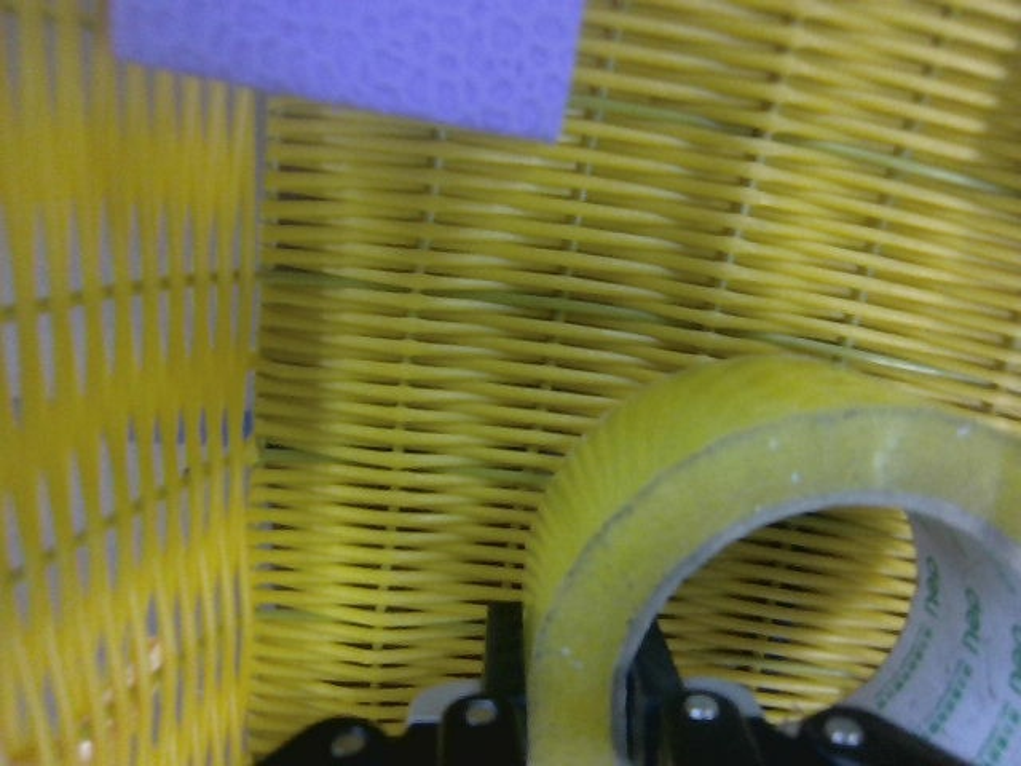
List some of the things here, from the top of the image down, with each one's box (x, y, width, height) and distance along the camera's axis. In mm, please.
1. purple foam block: [112, 0, 472, 140], 93 mm
2. yellow woven basket: [0, 0, 1021, 764], 172 mm

